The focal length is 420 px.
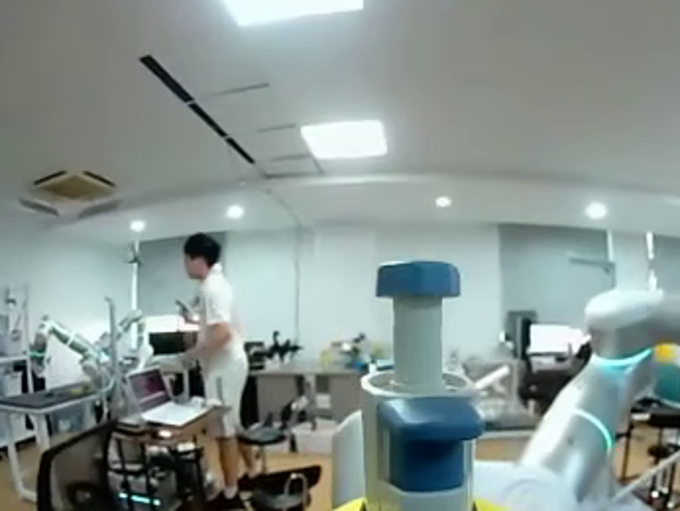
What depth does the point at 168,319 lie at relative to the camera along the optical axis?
5.766 metres

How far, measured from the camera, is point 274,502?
1.696 metres

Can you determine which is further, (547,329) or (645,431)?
(547,329)

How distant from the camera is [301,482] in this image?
1685 mm

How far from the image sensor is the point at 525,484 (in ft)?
0.889

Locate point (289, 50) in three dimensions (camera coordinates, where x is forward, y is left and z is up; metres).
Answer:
(2.065, 0.308, 1.121)

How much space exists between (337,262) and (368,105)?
9.506ft

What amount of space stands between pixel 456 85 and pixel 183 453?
291.5cm

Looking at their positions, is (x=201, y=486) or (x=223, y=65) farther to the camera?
(x=201, y=486)

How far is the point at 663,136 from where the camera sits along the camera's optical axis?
241.4 cm

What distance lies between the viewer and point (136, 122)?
2.621 m

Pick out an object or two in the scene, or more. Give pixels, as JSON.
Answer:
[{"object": "pipette", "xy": [421, 445]}]

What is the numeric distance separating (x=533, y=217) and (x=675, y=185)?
1.930m

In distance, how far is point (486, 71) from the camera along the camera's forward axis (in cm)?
219.6

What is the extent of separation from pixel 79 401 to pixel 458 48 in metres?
3.306

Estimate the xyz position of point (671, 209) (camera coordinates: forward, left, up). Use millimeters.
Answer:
(3748, -3750, 769)

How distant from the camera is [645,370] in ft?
1.586

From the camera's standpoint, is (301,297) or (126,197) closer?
(126,197)
